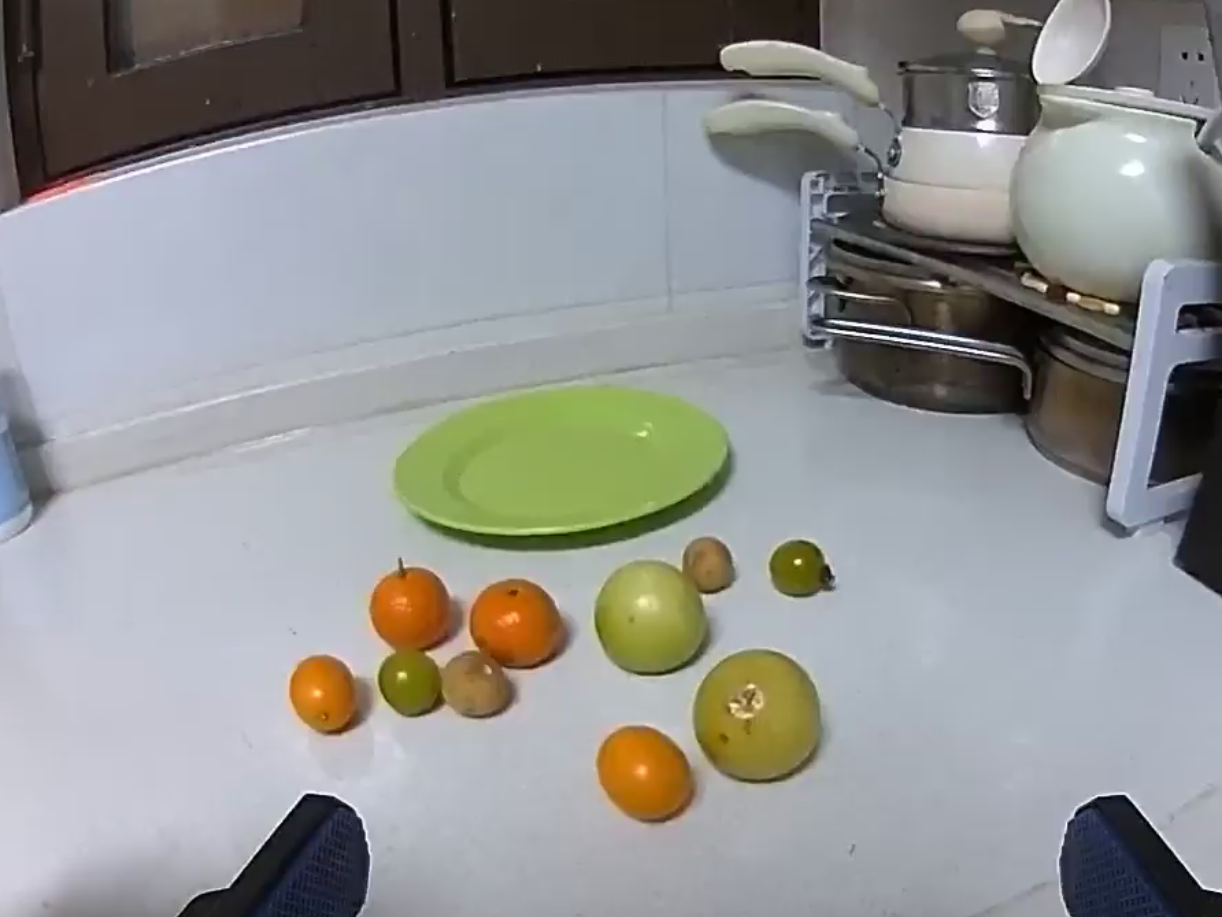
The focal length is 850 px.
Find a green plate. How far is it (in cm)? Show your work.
Position in the image: (577, 455)
Edges: (394, 479), (728, 443)
Size in pixels = sqrt((728 - 394)**2 + (479 - 443)**2) = 336 px
Real size ~ 21.7 cm
Depth = focal length * real size / size in pixels = 850 * 21.7 / 336 = 54.9 cm
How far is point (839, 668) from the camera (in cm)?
37.8
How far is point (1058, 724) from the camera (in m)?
0.339
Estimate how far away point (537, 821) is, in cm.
30.0
